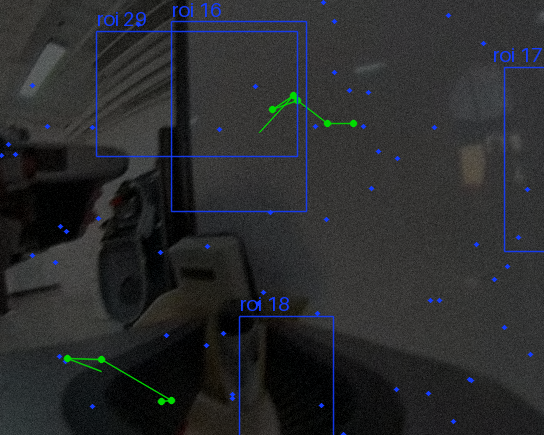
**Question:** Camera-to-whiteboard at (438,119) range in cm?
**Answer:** ~15.4 centimetres

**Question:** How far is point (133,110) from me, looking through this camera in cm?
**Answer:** ~261.6 centimetres

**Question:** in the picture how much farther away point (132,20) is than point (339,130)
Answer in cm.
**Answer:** ~132.9 centimetres

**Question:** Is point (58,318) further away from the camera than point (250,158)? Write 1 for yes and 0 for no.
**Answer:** 1

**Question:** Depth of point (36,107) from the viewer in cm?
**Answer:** ~219.1 centimetres

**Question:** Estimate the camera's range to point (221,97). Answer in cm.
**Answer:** ~21.7 centimetres

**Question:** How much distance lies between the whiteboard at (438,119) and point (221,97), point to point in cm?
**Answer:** ~19.4 centimetres

